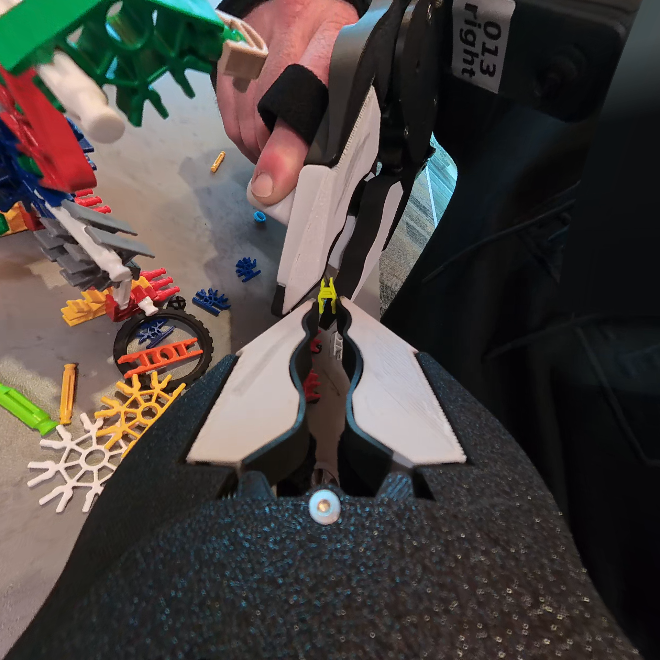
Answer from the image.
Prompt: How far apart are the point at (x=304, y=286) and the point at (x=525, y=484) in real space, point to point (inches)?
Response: approx. 4.0 in

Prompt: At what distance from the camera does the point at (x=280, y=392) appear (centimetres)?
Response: approx. 8.0 cm

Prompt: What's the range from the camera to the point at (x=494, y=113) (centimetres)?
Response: approx. 25.0 cm

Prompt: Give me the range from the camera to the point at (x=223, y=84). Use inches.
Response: approx. 6.0 in

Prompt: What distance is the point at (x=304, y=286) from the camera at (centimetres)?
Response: approx. 12.6 cm

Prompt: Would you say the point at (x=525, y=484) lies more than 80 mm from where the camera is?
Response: no

